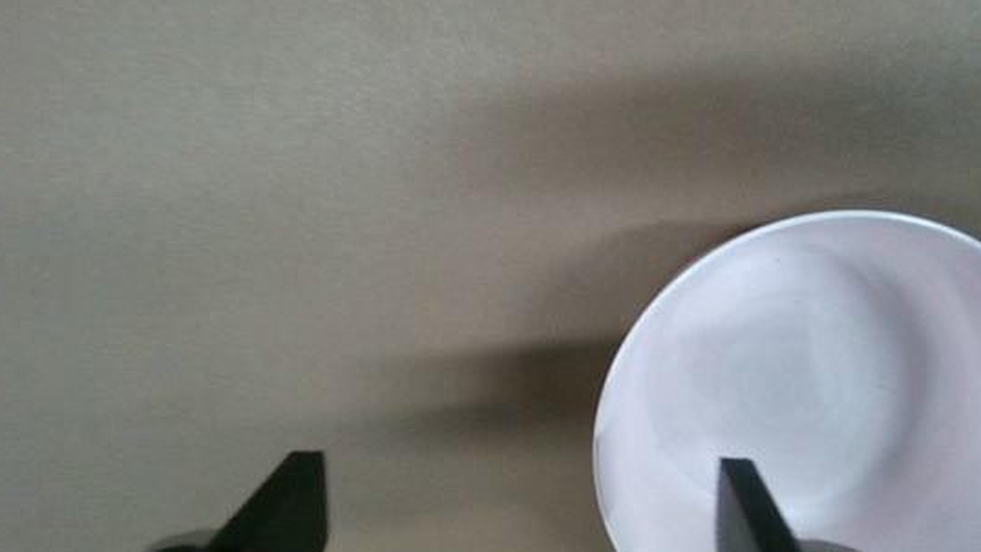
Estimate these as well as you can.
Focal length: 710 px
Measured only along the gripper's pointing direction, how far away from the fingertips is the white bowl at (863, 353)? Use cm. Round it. 5 cm
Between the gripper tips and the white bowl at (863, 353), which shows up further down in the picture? the gripper tips
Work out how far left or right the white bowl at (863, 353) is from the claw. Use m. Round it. right by 0.10 m
